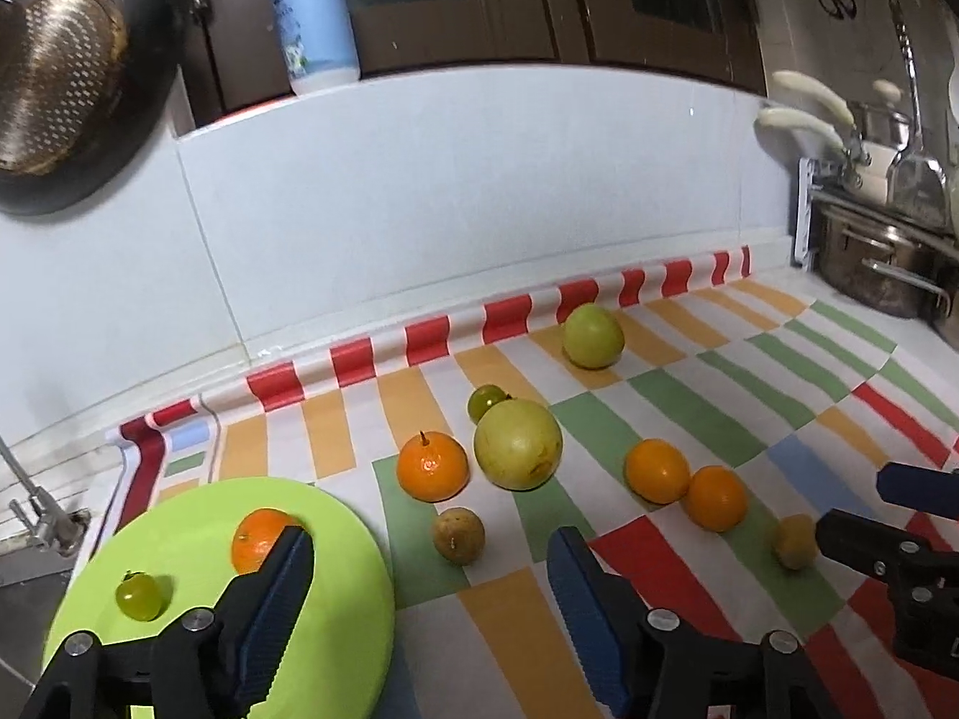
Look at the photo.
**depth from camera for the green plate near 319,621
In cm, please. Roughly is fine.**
Roughly 19 cm from the viewpoint.

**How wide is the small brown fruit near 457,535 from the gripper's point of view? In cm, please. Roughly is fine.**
3 cm

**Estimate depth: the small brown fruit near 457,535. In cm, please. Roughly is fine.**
Somewhere near 20 cm.

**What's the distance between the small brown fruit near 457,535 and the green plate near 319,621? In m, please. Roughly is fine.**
Around 0.08 m.

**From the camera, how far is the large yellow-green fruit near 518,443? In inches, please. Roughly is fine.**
Estimated at 9 in.

